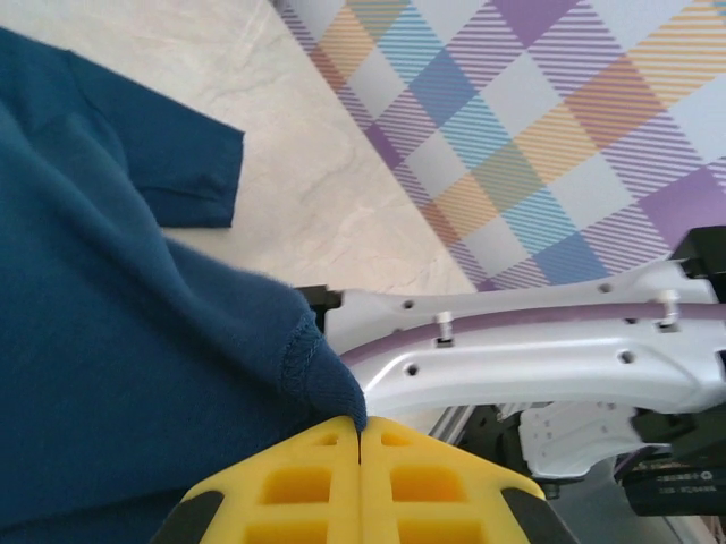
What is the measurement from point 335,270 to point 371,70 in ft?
1.297

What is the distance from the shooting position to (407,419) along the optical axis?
1.770ft

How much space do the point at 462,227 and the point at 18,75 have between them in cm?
63.5

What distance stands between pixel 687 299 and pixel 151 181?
464mm

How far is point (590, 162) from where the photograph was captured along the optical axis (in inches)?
24.77

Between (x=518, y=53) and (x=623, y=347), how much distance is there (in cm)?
56.3

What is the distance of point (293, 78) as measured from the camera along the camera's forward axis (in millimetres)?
689

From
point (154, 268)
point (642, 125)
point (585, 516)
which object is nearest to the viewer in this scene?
point (154, 268)

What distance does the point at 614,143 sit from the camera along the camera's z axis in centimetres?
60.2

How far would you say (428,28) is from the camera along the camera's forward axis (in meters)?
0.678

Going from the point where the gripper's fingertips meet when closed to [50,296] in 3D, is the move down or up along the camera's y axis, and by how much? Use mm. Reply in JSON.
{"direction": "up", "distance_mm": 26}

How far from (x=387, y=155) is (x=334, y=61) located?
0.192 m

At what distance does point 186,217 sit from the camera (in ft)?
1.542

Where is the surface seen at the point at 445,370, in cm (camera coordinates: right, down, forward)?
(4.1, 4.4, 20.4)

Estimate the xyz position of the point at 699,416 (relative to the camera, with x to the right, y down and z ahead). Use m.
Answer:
(0.165, 0.069, 0.212)

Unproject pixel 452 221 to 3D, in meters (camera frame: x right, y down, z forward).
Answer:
(0.170, -0.093, 0.795)

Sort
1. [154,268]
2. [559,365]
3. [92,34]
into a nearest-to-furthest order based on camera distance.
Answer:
[154,268], [559,365], [92,34]

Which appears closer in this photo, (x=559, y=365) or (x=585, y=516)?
(x=559, y=365)

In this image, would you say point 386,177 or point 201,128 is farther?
point 386,177

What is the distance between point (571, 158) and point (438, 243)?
230mm

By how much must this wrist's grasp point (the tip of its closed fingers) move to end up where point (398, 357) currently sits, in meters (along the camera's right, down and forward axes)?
(0.019, 0.004, 0.114)

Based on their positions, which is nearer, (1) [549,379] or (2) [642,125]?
(1) [549,379]

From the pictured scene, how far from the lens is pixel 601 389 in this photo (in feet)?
0.645

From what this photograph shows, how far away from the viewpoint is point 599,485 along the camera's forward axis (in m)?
0.709

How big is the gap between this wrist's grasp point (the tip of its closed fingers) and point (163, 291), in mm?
107

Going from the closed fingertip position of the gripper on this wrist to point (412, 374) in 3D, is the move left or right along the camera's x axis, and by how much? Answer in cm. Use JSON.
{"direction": "right", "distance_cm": 2.5}

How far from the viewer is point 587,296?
20.6 centimetres
